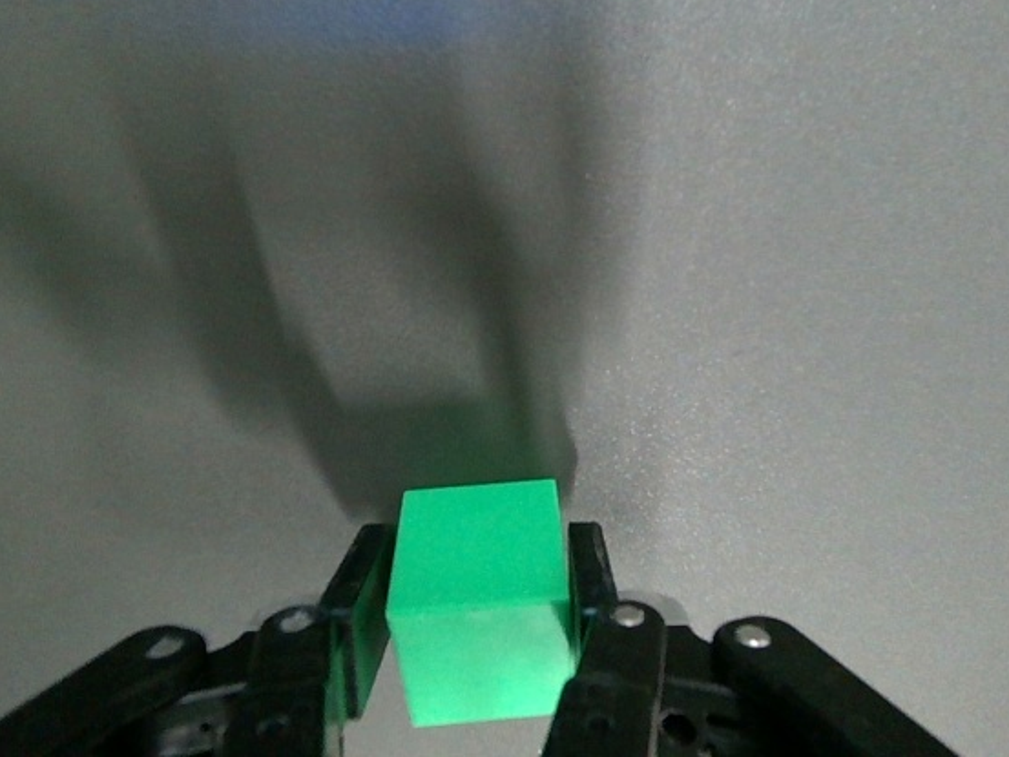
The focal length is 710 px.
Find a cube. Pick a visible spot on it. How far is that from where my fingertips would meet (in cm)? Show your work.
Where the fingertips would meet: pixel (483, 594), depth ≈ 16.4 cm
Cube: pixel (478, 599), depth ≈ 13.2 cm
Forward = object depth - fingertip depth = 13.2 - 16.4 = -3.2 cm
Right of the fingertips ≈ 0.1 cm
Down from the fingertips ≈ -1.1 cm
Total distance = √(forward² + right² + down²) = √((-3.2)² + 0.1² + (-1.1)²) = 3.4 cm
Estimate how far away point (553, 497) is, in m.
0.153
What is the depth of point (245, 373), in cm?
14.2
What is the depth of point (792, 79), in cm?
12.0
